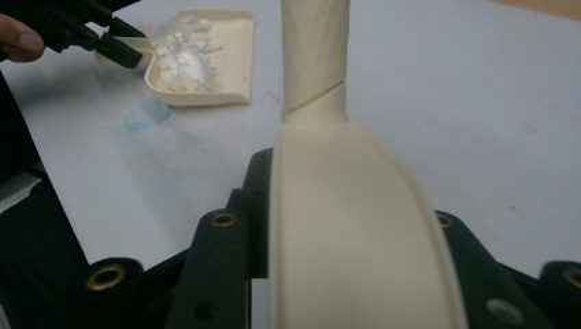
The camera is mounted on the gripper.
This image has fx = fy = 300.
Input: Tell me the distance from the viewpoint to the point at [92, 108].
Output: about 12.9 in
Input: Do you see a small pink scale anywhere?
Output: no
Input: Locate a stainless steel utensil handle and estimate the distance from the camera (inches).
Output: No stainless steel utensil handle in view, so I can't say.
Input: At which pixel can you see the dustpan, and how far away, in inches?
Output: [233, 62], 13.7 in
